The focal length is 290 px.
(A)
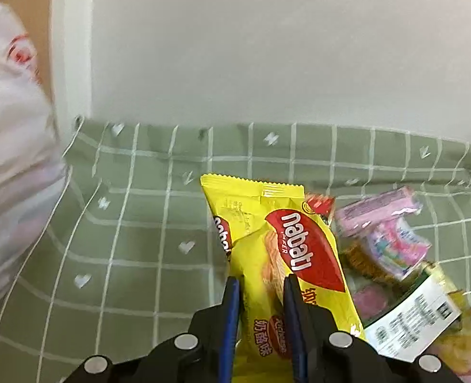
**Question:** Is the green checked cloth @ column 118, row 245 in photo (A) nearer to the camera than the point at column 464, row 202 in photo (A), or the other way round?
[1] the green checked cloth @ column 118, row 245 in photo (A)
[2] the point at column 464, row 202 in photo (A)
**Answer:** 1

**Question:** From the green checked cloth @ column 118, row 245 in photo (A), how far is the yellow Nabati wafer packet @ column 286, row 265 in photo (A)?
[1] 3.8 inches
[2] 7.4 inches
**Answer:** 2

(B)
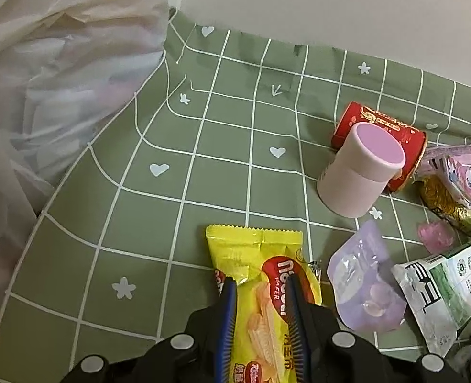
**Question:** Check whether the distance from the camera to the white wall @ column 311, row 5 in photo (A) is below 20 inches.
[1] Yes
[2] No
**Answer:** 1

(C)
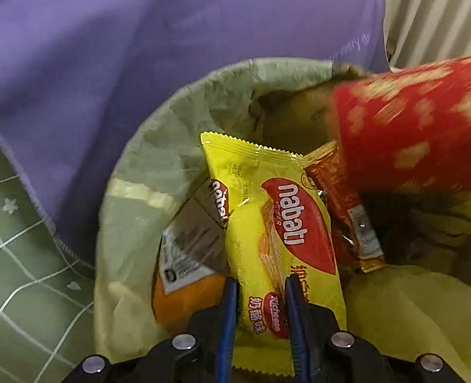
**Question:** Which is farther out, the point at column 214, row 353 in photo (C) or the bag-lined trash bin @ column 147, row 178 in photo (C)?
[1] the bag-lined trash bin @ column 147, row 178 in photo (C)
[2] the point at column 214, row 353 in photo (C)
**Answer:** 1

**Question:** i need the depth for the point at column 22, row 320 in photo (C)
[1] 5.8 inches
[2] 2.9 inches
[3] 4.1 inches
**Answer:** 1

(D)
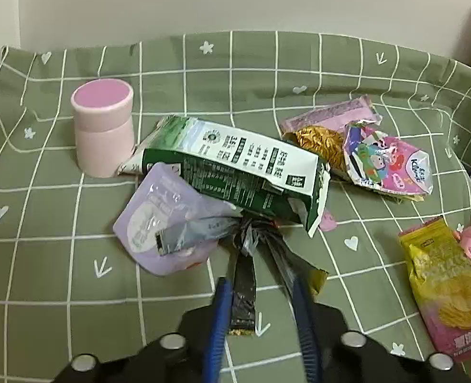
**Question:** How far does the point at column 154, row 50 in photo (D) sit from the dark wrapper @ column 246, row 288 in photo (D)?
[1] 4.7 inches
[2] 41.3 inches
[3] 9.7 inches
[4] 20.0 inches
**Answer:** 3

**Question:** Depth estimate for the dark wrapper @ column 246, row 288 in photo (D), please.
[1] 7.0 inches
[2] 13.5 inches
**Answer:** 1

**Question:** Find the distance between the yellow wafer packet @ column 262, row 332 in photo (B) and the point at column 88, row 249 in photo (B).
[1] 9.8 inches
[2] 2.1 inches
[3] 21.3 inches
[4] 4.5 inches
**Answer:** 4

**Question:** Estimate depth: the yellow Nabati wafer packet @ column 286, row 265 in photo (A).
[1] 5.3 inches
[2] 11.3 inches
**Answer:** 1

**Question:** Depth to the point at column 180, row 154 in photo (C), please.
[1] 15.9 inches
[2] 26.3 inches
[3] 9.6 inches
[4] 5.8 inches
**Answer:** 4

